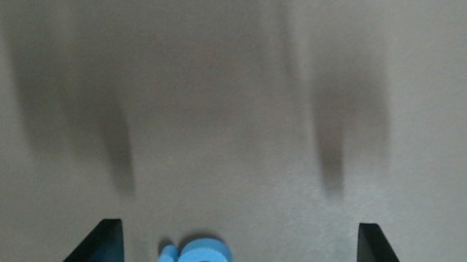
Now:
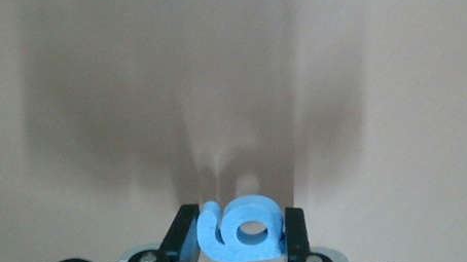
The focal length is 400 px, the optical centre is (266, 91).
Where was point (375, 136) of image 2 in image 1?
out of view
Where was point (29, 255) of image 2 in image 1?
[141, 147]
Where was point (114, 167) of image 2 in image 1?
[215, 52]
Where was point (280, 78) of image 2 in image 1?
out of view
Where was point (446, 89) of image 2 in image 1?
out of view
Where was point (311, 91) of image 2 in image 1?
out of view
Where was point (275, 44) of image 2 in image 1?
out of view
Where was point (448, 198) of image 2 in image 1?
out of view
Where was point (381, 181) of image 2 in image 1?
out of view
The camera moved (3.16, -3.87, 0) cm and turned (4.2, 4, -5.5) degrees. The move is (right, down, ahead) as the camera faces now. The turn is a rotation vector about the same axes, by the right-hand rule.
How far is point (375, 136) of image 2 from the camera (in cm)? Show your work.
Match in image 1: out of view, so can't triangulate
Estimated depth ≈ 17.0 cm
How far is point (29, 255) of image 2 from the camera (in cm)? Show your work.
Match in image 1: (141, 147)
Lens distortion: small
Corrected for the turn = (141, 147) rotated by (-4.2, -4, 5.5) degrees = (101, 165)
Shift in y = 165 − 255 = -90 px
Pixels from centre = 165 − 91 = 74 px
Depth = (focal length × move down − pixels from centre × move ahead) / shift = (400 × (-3.87) − 74 × 0) / (-90) = (-1548 − 0) / (-90) = -1548 / (-90) = 17.2 cm
